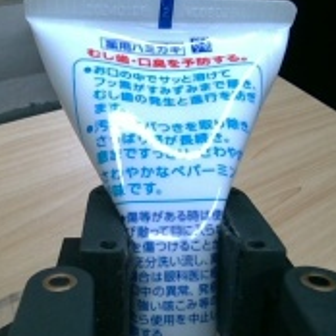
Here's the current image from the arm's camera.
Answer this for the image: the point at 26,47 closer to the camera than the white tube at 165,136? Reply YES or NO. NO
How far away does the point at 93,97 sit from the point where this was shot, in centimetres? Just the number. 9.3
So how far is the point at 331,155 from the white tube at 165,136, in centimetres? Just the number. 33.9
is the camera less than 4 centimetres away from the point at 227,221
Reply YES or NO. NO
